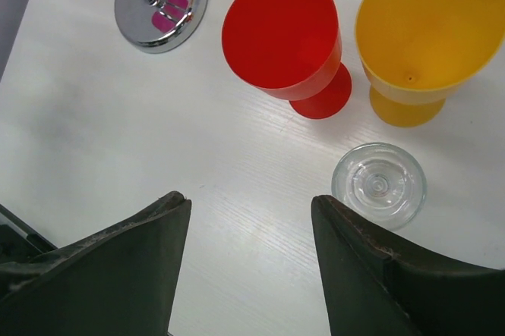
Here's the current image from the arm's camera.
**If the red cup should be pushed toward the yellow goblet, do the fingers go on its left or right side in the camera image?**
Left

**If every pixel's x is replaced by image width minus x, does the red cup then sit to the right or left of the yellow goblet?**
Right

